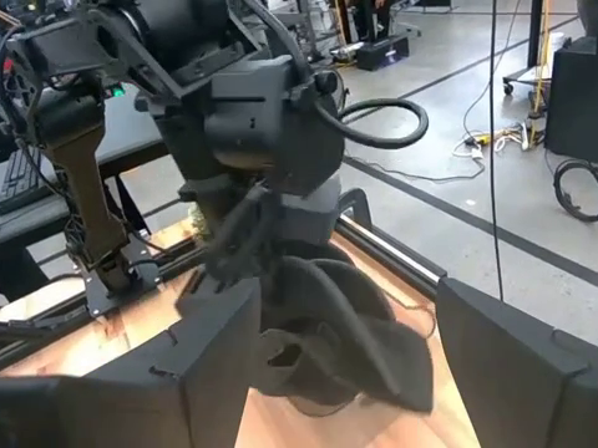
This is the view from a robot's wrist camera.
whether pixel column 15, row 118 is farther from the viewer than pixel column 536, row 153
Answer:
no
